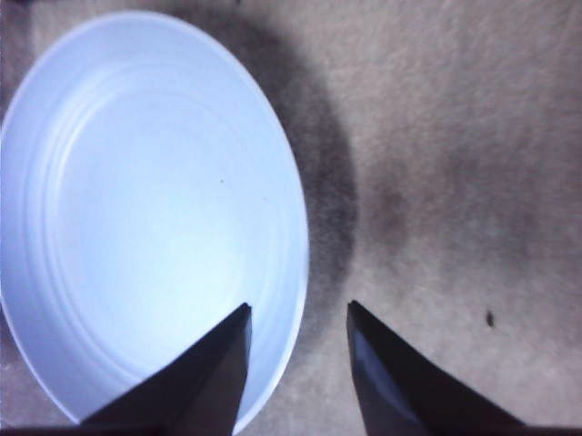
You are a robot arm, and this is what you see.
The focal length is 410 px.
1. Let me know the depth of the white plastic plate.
Approximately 8.1 inches
